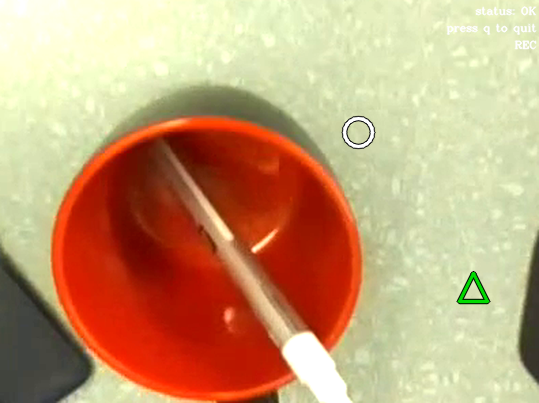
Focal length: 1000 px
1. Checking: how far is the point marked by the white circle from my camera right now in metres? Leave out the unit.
0.370
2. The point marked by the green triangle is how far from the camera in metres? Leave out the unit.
0.389
